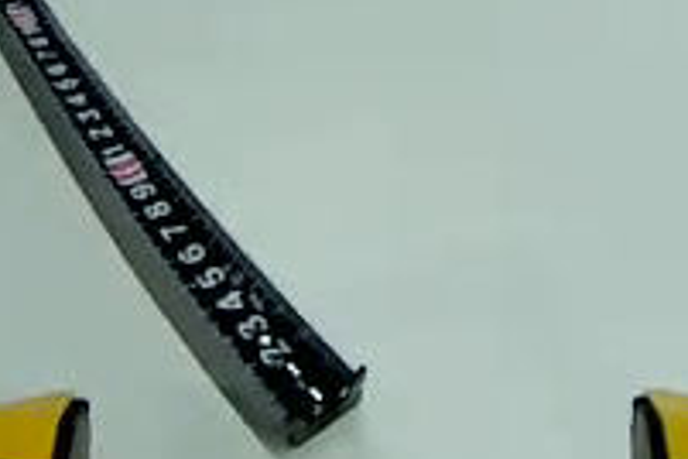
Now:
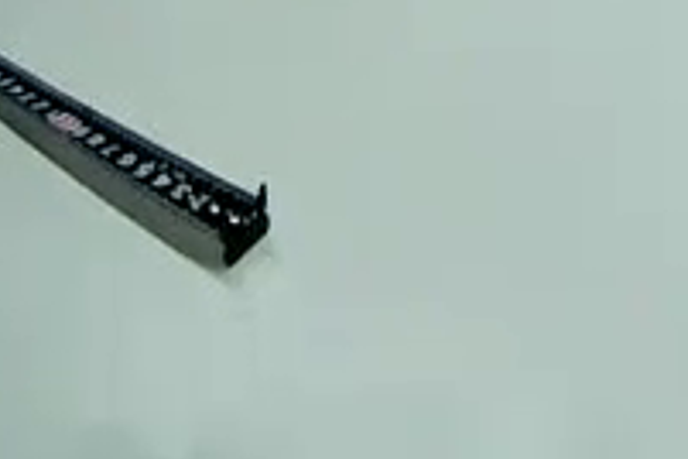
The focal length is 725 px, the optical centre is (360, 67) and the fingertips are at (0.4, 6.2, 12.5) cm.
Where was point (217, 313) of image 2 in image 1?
out of view
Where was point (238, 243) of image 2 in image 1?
[319, 412]
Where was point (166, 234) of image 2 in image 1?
[227, 370]
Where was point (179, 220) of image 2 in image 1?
[247, 363]
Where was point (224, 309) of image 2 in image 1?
out of view
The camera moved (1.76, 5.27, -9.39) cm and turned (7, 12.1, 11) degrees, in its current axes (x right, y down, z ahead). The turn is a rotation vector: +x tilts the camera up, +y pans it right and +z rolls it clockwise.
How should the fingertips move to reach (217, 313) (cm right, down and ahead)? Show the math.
Match in image 1: out of view, so can't triangulate
Depth by eye ~ 23.3 cm
Right of the camera ~ -4.9 cm
Down from the camera ~ 8.4 cm
Offset = (right, down, depth) - fingertips = (-4.9, 8.4, 23.3) - (0.4, 6.2, 12.5) = (-5.3, 2.2, 10.8) cm
Between the fingers? no
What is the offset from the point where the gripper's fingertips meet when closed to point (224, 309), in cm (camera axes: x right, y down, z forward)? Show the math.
Match in image 1: out of view, so can't triangulate
Depth by eye ~ 23.5 cm
Right of the camera ~ -4.7 cm
Down from the camera ~ 8.3 cm
Offset = (right, down, depth) - fingertips = (-4.7, 8.3, 23.5) - (0.4, 6.2, 12.5) = (-5.1, 2.1, 11.0) cm
Between the fingers? no
